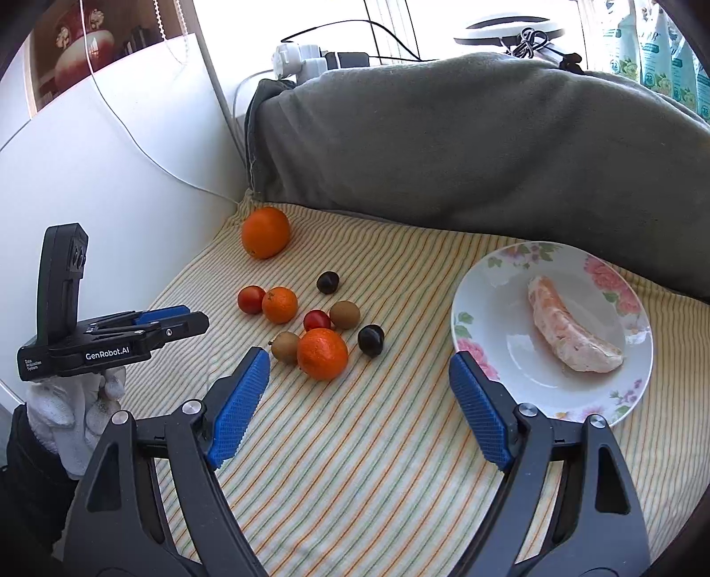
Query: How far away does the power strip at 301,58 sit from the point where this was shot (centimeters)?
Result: 26.4 cm.
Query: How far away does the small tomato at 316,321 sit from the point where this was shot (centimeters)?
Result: 23.0 cm.
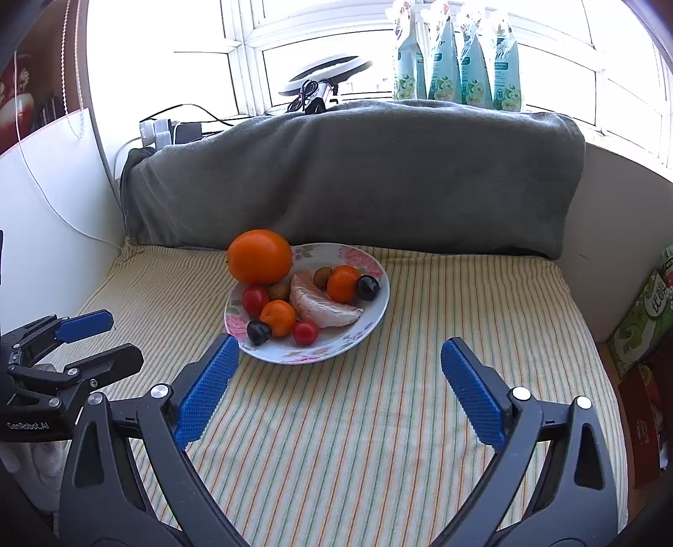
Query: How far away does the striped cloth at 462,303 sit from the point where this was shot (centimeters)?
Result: 25.5 cm.
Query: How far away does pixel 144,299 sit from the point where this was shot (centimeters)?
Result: 33.4 cm.
